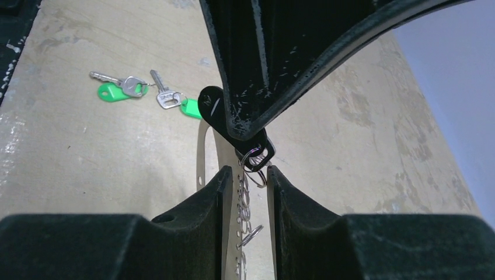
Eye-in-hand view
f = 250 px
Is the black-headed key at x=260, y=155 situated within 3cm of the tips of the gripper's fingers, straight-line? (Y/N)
Y.

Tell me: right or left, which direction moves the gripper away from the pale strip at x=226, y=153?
Right.

